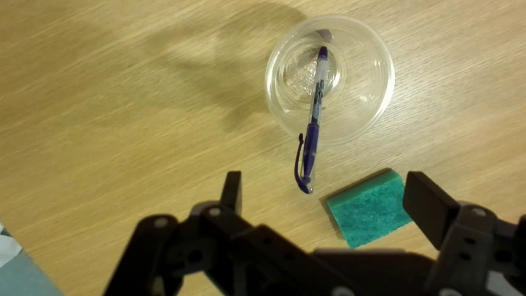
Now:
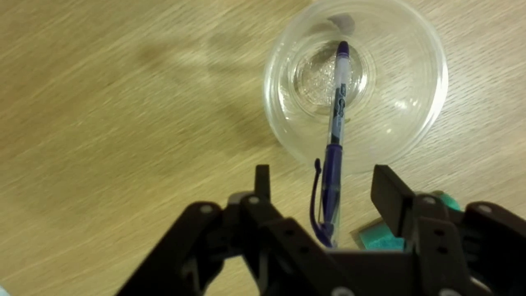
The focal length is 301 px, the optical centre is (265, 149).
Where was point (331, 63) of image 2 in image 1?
[313, 62]
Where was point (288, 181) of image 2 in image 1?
[273, 155]
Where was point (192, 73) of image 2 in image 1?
[201, 62]
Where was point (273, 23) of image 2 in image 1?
[270, 27]
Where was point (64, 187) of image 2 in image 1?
[82, 151]
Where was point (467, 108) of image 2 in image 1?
[412, 105]
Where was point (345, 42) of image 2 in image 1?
[325, 47]
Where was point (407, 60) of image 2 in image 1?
[370, 64]
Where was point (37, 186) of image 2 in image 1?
[57, 150]
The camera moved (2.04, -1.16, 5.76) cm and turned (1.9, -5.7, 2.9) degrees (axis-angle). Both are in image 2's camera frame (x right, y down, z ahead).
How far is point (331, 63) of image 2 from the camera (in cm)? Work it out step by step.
In image 1: (313, 62)
Lens distortion: small
Corrected for the turn = (313, 62) rotated by (-1.9, 5.7, -2.9) degrees = (339, 68)
Shift in x = 339 − 331 = 8 px, too small to triangulate
Estimated depth ≈ 22.0 cm
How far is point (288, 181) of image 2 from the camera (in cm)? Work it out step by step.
In image 1: (273, 155)
Lens distortion: small
Corrected for the turn = (273, 155) rotated by (-1.9, 5.7, -2.9) degrees = (304, 164)
Shift in y = 164 − 181 = -17 px
Pixels from centre = 164 − 149 = 15 px
Depth = (focal length × move down − pixels from centre × move ahead) ÷ shift = (301 × (-1.16) − 15 × 5.76) ÷ (-17) = (-349.16 − 86.4) ÷ (-17) = -435.56 ÷ (-17) = 25.6 cm
